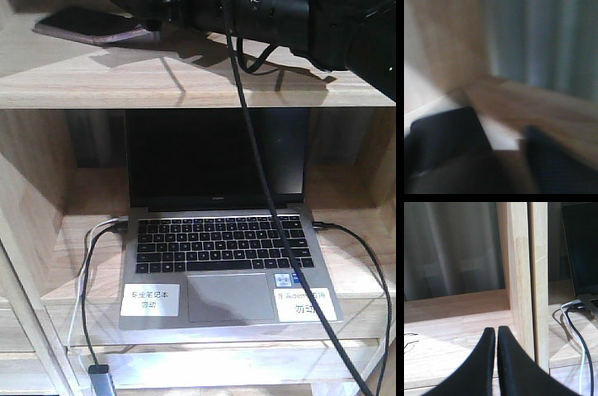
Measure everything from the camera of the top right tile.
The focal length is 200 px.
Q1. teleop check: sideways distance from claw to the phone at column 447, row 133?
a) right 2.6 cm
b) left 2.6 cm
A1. b

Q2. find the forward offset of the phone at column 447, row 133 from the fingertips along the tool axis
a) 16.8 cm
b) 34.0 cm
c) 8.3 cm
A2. c

